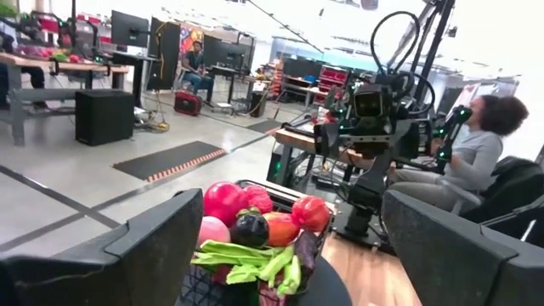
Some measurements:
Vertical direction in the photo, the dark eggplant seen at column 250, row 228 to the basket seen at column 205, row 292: down.
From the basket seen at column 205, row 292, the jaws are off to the right as seen in the photo.
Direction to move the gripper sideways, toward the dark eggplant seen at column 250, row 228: left.
